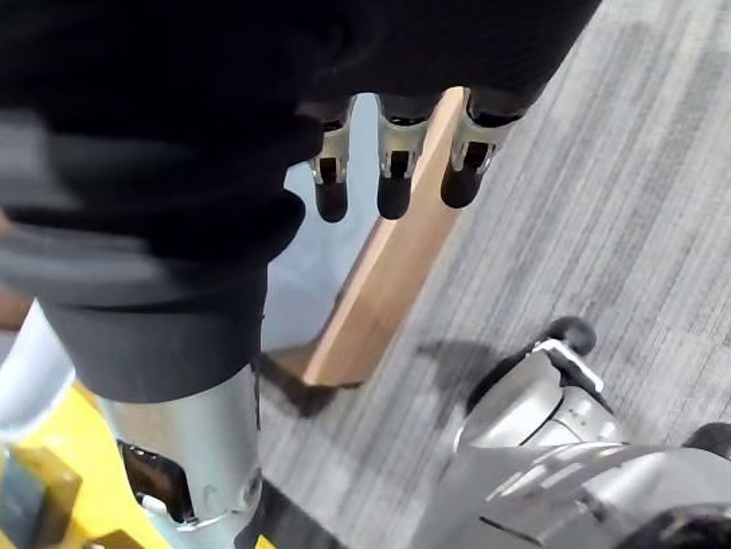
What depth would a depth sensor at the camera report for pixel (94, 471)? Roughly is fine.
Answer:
Approx. 54 centimetres.
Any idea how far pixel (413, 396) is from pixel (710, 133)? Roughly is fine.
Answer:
Approx. 52 centimetres.
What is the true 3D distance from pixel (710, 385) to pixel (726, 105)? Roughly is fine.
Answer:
Approx. 36 centimetres.
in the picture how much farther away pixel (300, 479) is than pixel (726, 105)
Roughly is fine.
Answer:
Approx. 10 centimetres.
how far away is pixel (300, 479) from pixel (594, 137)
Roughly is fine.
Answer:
Approx. 69 centimetres.
